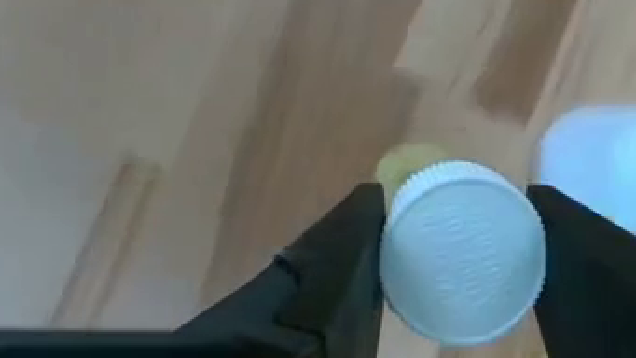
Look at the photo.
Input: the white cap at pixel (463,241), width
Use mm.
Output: Measured across, the white cap at pixel (463,241) comes to 24 mm.
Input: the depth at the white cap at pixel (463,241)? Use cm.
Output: The white cap at pixel (463,241) lies at roughly 8.9 cm from the camera.
